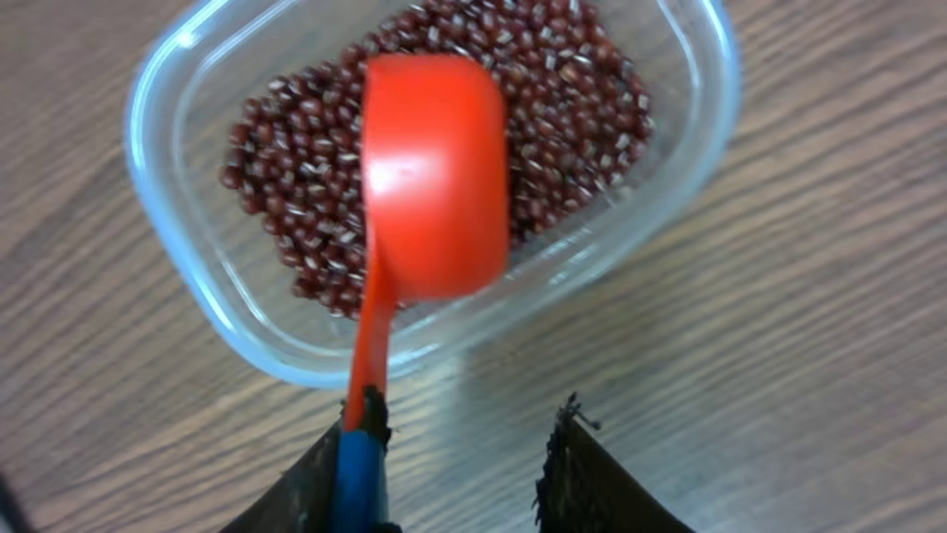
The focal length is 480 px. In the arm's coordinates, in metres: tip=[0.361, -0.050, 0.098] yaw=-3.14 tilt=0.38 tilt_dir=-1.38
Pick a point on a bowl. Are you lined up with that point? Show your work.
Bowl: at (201, 54)
Where the gripper would land: (489, 334)
Offset right in the picture ~ -0.080 m
Offset up in the picture ~ 0.091 m
Picture right, in the arm's axes = (cos(yaw), sin(yaw)) = (cos(-3.14), sin(-3.14)) = (-1.000, -0.002)
Picture up, in the arm's axes = (-sin(yaw), cos(yaw)) = (0.002, -1.000)
Move = offset right * picture right + offset up * picture up = -0.080 * (-1.000, -0.002) + 0.091 * (0.002, -1.000) = (0.080, -0.091) m
Goal = tip + move = (0.361, -0.050) + (0.080, -0.091) = (0.441, -0.141) m
Length of the move = sqrt(0.080**2 + (-0.091)**2) = 0.121 m
Lined up (within 0.02 m)? 0.121 >= 0.02, so no
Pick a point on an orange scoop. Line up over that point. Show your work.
Orange scoop: at (435, 125)
Where the gripper would land: (489, 334)
Offset right in the picture ~ -0.011 m
Offset up in the picture ~ 0.067 m
Picture right, in the arm's axes = (cos(yaw), sin(yaw)) = (cos(-3.14), sin(-3.14)) = (-1.000, -0.002)
Picture up, in the arm's axes = (-sin(yaw), cos(yaw)) = (0.002, -1.000)
Move = offset right * picture right + offset up * picture up = -0.011 * (-1.000, -0.002) + 0.067 * (0.002, -1.000) = (0.011, -0.067) m
Goal = tip + move = (0.361, -0.050) + (0.011, -0.067) = (0.372, -0.117) m
Length of the move = sqrt(0.011**2 + (-0.067)**2) = 0.068 m
Already lined up (within 0.02 m)? 0.068 >= 0.02, so no
